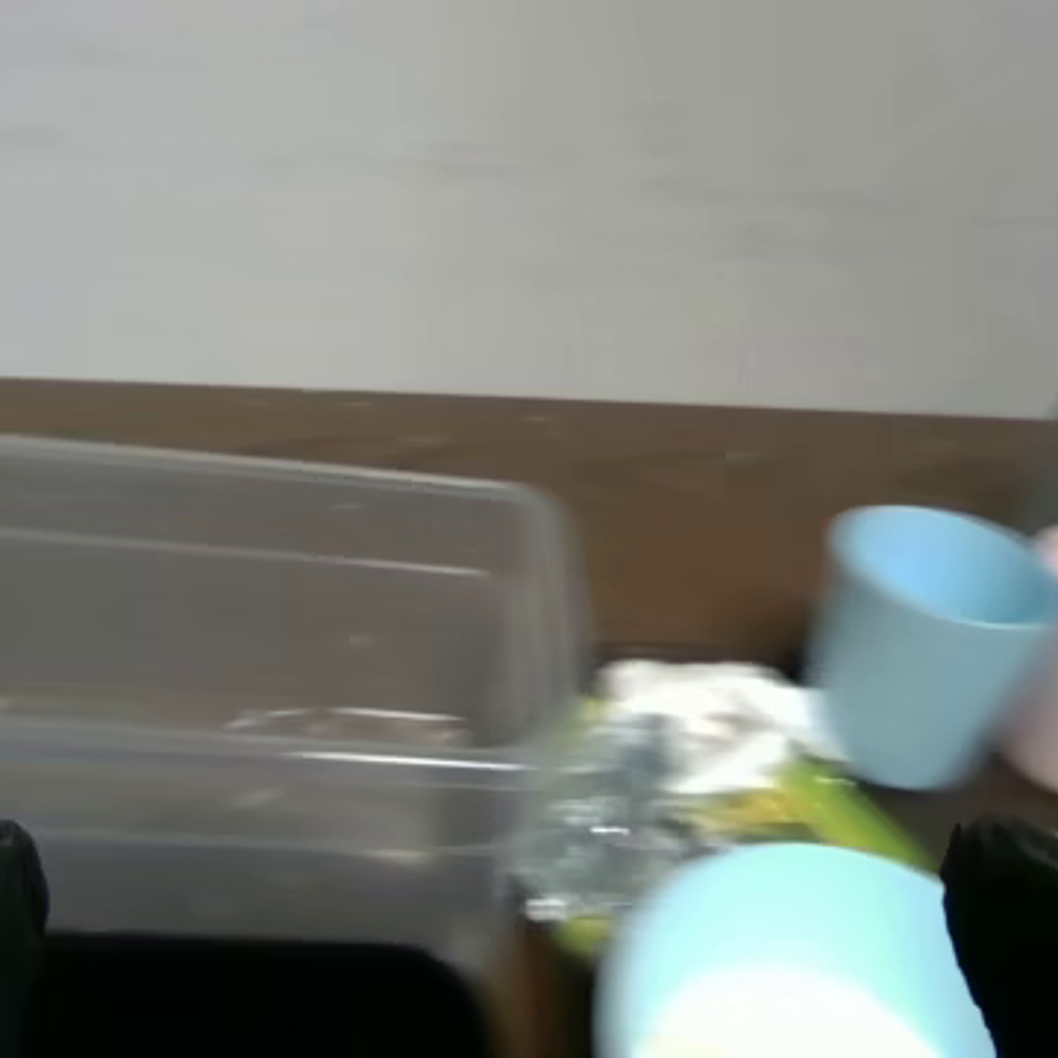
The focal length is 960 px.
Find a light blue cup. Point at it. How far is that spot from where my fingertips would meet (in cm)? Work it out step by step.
Where the fingertips would meet: pixel (488, 868), depth ~ 9.5 cm
Light blue cup: pixel (938, 618), depth ~ 29.4 cm
Forward = object depth - fingertip depth = 29.4 - 9.5 = 19.9 cm
Right of the fingertips ~ 13.7 cm
Down from the fingertips ~ -0.7 cm
Straight-line distance = sqrt(forward**2 + right**2 + down**2) = sqrt(19.9**2 + 13.7**2 + (-0.7)**2) = 24.2 cm
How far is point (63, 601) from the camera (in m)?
0.330
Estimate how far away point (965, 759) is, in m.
0.343
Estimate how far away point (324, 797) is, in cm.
21.3
